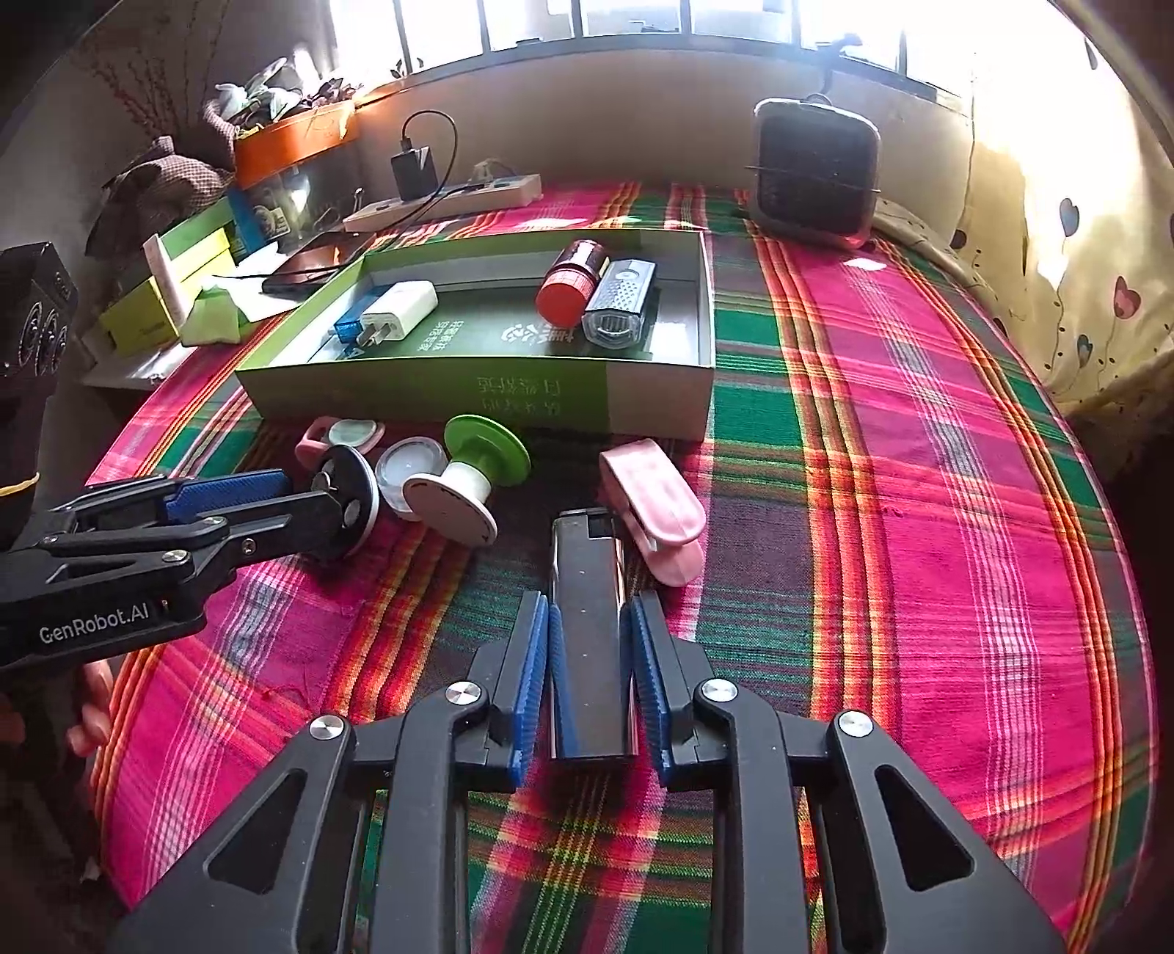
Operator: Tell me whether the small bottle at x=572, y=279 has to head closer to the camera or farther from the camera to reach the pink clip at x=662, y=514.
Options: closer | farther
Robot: closer
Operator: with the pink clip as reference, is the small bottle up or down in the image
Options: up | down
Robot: up
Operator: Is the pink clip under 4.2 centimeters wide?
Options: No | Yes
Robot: Yes
